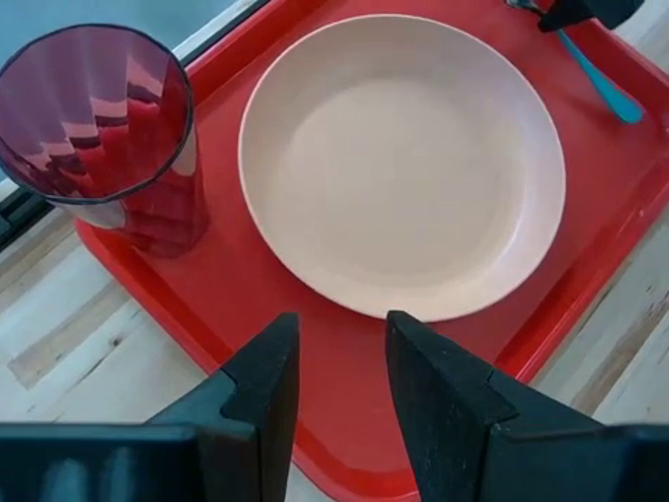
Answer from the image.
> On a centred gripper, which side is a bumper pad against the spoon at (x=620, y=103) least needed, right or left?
left
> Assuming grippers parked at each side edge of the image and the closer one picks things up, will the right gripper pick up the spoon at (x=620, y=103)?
yes
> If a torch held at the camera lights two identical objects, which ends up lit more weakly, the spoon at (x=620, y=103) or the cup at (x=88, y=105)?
the spoon
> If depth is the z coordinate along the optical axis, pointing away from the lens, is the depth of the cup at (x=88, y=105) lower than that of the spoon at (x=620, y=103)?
yes
